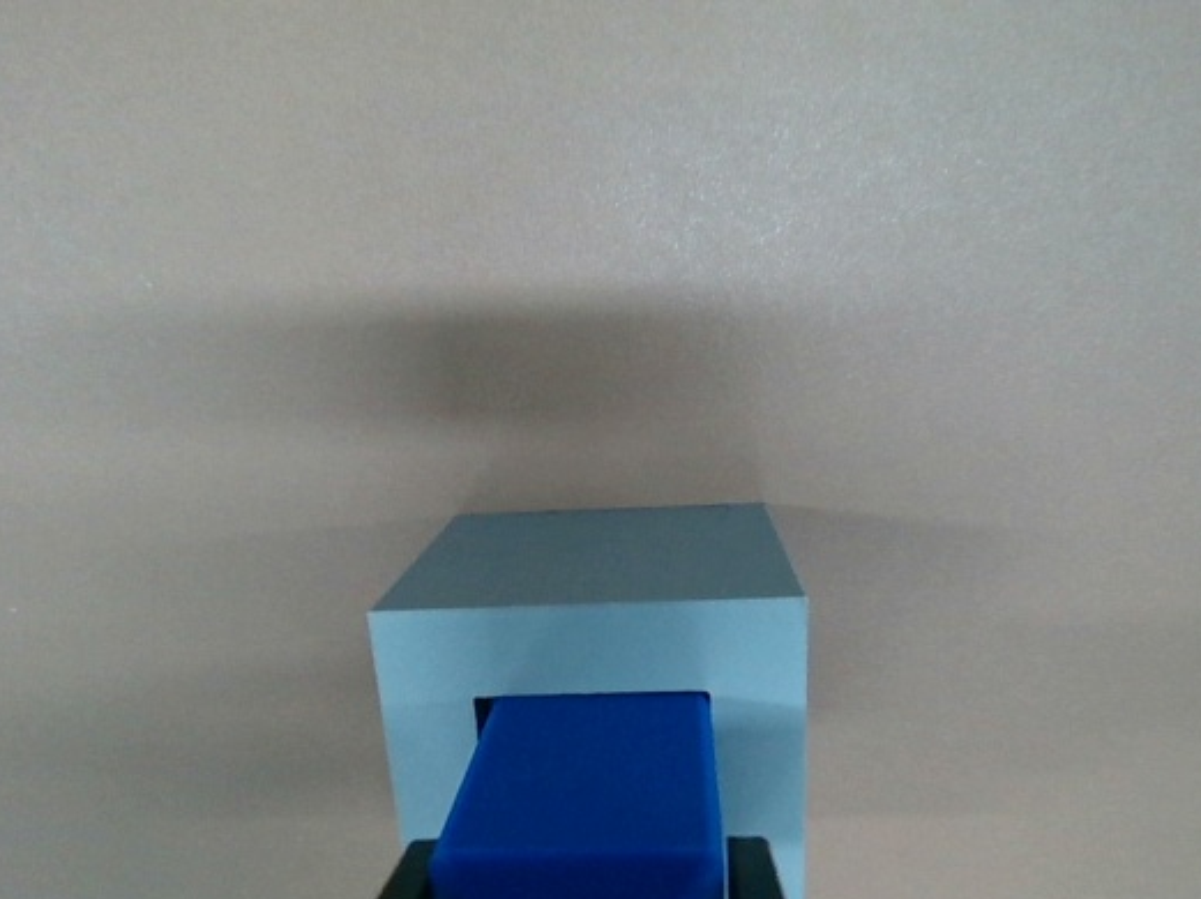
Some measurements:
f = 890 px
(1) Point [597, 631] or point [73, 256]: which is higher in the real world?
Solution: Point [597, 631]
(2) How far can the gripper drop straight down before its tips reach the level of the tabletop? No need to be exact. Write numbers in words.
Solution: One hundred fourteen millimetres
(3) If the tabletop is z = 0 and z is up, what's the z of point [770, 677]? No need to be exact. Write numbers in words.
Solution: Eighty-one millimetres
